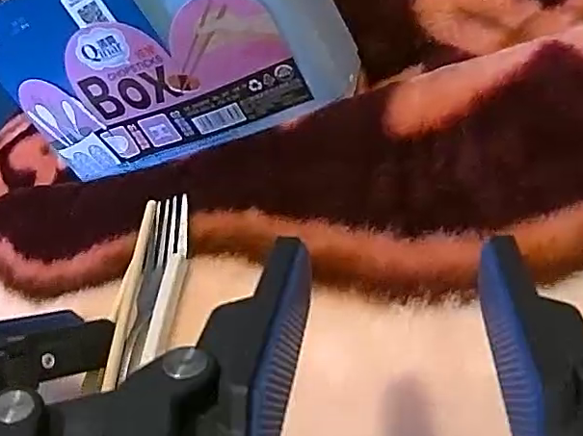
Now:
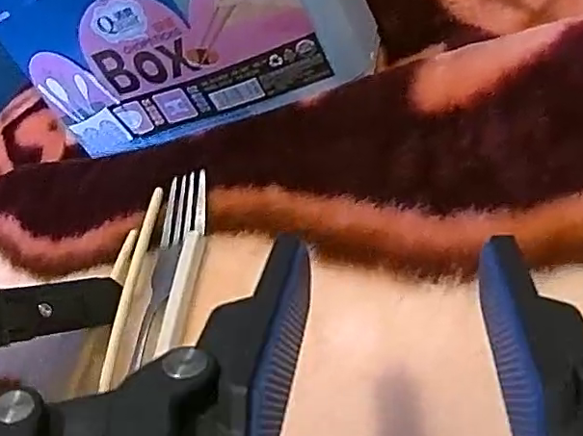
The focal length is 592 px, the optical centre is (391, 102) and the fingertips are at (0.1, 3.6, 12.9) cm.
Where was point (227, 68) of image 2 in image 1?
[209, 94]
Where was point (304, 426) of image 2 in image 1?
out of view
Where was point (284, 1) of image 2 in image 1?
[261, 27]
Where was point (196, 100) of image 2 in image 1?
[179, 125]
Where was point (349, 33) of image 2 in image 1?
[327, 57]
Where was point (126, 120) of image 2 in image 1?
[113, 145]
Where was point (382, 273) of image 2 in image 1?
[353, 296]
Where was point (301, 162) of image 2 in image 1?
[281, 184]
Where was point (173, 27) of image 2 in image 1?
[155, 54]
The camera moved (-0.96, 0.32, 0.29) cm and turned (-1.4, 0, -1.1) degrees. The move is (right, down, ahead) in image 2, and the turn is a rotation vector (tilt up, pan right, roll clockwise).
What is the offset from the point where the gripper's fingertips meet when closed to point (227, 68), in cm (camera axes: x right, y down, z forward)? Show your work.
Match in image 1: (209, 94)
Lens distortion: too large to triangulate
Depth: about 26.4 cm
Right of the camera: about -7.5 cm
Down from the camera: about -1.6 cm
From the fingertips = (right, down, depth) - fingertips = (-7.5, -1.6, 26.4) - (0.1, 3.6, 12.9) = (-7.6, -5.2, 13.5) cm
Would closing now pinch that exact spot? no
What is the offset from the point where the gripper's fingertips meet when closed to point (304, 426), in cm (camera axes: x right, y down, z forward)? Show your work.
Match in image 1: out of view, so can't triangulate
Depth: about 14.6 cm
Right of the camera: about -2.4 cm
Down from the camera: about 9.0 cm
From the fingertips = (right, down, depth) - fingertips = (-2.4, 9.0, 14.6) - (0.1, 3.6, 12.9) = (-2.5, 5.4, 1.7) cm
Would closing now pinch that exact spot? no
